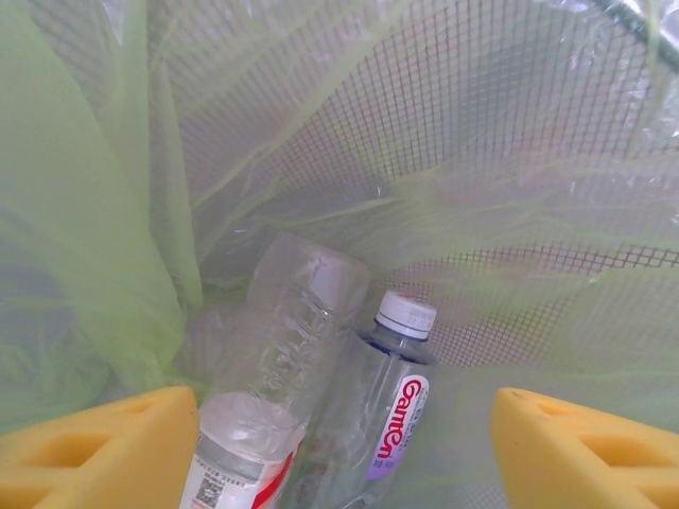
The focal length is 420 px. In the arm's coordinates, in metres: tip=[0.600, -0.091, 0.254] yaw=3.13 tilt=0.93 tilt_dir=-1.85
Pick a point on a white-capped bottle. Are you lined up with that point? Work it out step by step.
White-capped bottle: pixel (387, 408)
Going straight down, the gripper lands at: (252, 424)
Gap right in the picture ≈ 0.071 m
Gap up in the picture ≈ 0.009 m
Picture right, in the arm's axes = (cos(yaw), sin(yaw)) = (cos(3.13), sin(3.13)) = (-1.000, 0.012)
Picture up, in the arm's axes = (-sin(yaw), cos(yaw)) = (-0.012, -1.000)
Move = gap right × picture right + gap up × picture up = 0.071 × (-1.000, 0.012) + 0.009 × (-0.012, -1.000) = (-0.071, -0.008) m
New position = tip + move = (0.600, -0.091) + (-0.071, -0.008) = (0.529, -0.099) m
Length of the move = √((-0.071)² + (-0.008)²) = 0.071 m
Lined up (within 0.02 m)? 0.071 ≥ 0.02, so no
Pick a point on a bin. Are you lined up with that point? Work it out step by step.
Bin: pixel (446, 127)
Going straight down, the gripper lands at: (252, 424)
Gap right in the picture ≈ 0.045 m
Gap up in the picture ≈ 0.103 m
Picture right, in the arm's axes = (cos(yaw), sin(yaw)) = (cos(3.13), sin(3.13)) = (-1.000, 0.012)
Picture up, in the arm's axes = (-sin(yaw), cos(yaw)) = (-0.012, -1.000)
Move = gap right × picture right + gap up × picture up = 0.045 × (-1.000, 0.012) + 0.103 × (-0.012, -1.000) = (-0.046, -0.102) m
New position = tip + move = (0.600, -0.091) + (-0.046, -0.102) = (0.554, -0.193) m
Length of the move = √((-0.046)² + (-0.102)²) = 0.112 m
Lined up (within 0.02 m)? 0.112 ≥ 0.02, so no
